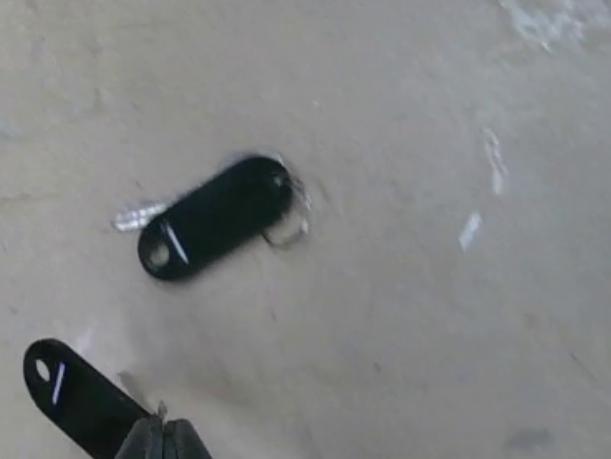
Question: How far does the camera sit from pixel (388, 32)? Give it in millimetres. Number only.
Answer: 212

Question: How far back from the lens is pixel (343, 153)? Give it in millimetres. Number only.
Answer: 206

Question: How far is pixel (259, 365) from pixel (343, 153)? Give it in millimetres. Number only.
Answer: 63

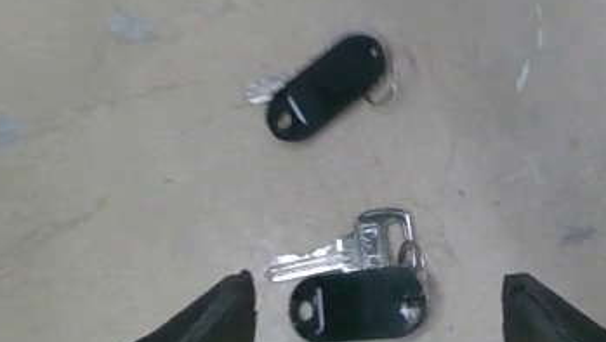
Question: How far does the camera sit from pixel (558, 169)? Give it in millimetres. Number only.
Answer: 227

Question: How far back from the lens is pixel (47, 212)? Give it in millimetres. Number only.
Answer: 309

Question: How far is pixel (290, 263) from pixel (47, 212)? Give it in millimetres. Number only.
Answer: 108

